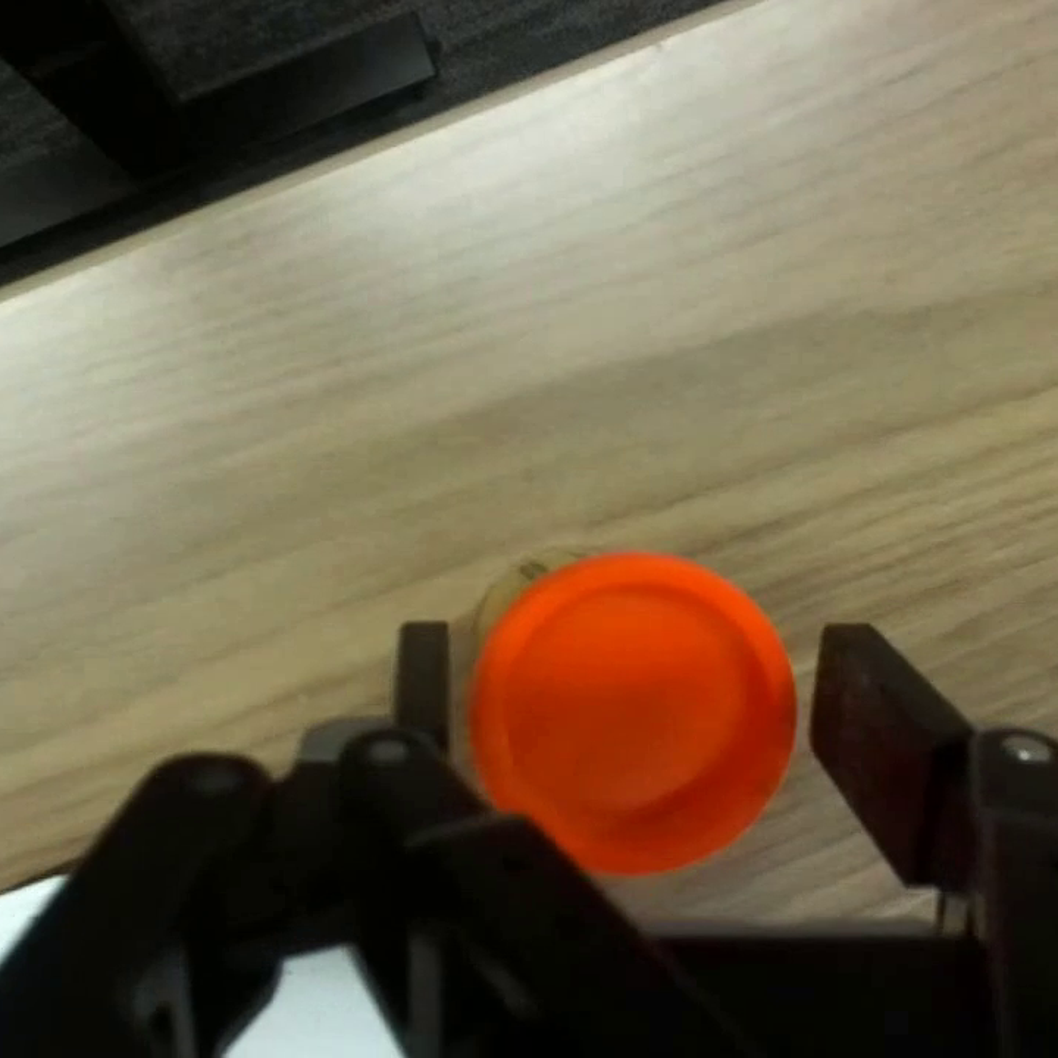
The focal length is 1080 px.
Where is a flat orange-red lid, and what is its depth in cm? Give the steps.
Pixel: (631, 722)
Opposite edges: (621, 877), (632, 553)
Span in pixels = sqrt((632 - 621)**2 + (877 - 553)**2) = 324 px
Real span ~ 5.1 cm
Depth = focal length * real span / span in pixels = 1080 * 5.1 / 324 = 17.0 cm
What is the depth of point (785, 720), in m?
0.17
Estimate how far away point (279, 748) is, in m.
0.22
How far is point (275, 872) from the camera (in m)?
0.11
